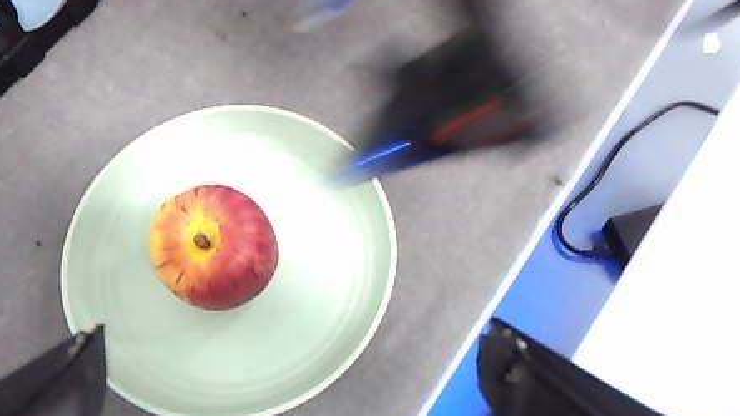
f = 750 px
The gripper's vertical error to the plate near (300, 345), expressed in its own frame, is 6in down.
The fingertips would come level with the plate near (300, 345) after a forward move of 10in.
